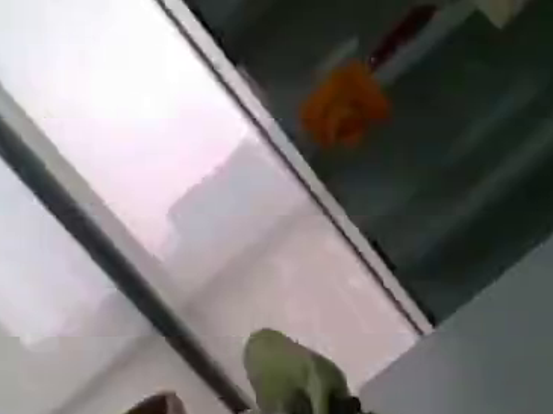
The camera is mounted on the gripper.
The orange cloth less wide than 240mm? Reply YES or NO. YES
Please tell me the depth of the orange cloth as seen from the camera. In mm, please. 1087
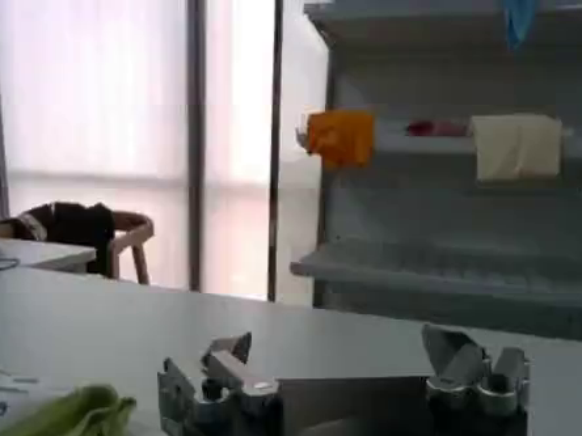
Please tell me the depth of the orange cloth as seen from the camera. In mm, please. 1148
